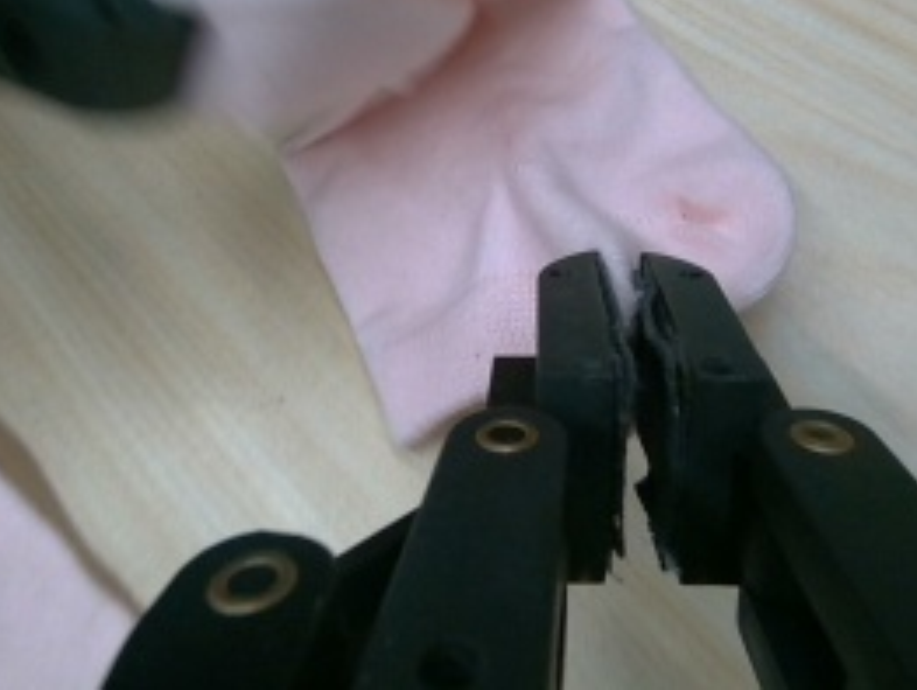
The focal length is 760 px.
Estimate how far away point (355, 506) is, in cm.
13.2
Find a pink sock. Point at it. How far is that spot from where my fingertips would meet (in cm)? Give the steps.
Where the fingertips would meet: pixel (611, 313), depth: about 11.2 cm
Pink sock: pixel (505, 138), depth: about 13.3 cm
Forward = object depth - fingertip depth = 13.3 - 11.2 = 2.1 cm
Right of the fingertips: about -1.7 cm
Down from the fingertips: about -2.9 cm
Total distance = sqrt(forward^2 + right^2 + down^2) = sqrt(2.1^2 + (-1.7)^2 + (-2.9)^2) = 4.0 cm
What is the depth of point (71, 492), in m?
0.142
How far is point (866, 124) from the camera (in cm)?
14.3
